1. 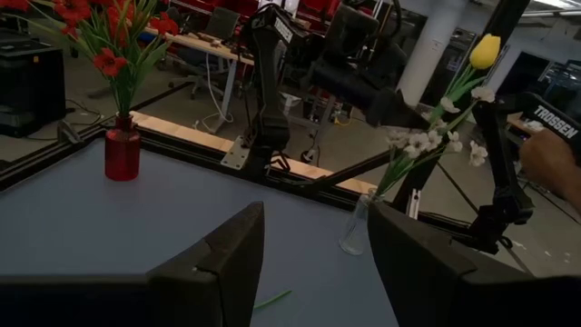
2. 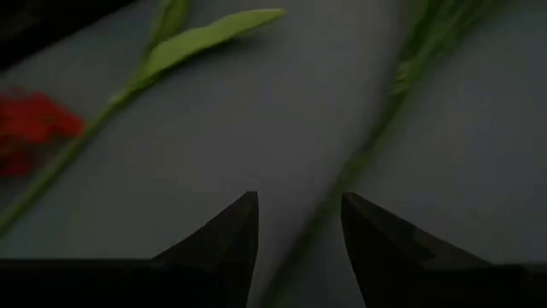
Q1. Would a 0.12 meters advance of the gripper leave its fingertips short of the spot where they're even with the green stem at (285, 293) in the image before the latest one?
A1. Yep.

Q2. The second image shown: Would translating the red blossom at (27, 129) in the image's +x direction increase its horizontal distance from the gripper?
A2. Nope.

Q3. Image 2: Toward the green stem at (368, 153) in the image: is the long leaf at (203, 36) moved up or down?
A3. down

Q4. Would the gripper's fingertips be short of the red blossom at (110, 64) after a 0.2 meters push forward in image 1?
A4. Yep.

